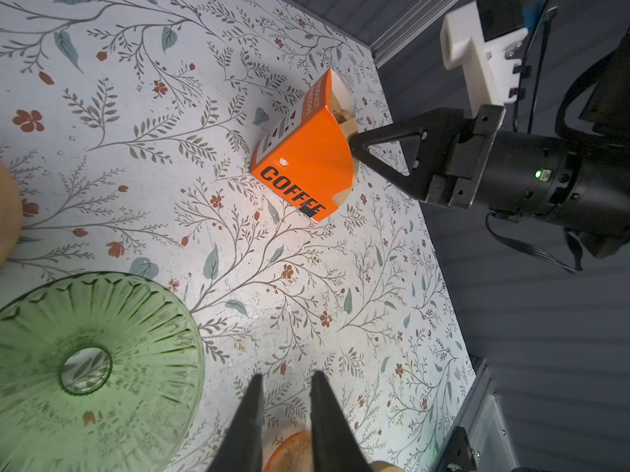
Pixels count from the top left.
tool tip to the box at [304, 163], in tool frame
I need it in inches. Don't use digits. Right: one inch, then up: one inch, then forward: eight inches
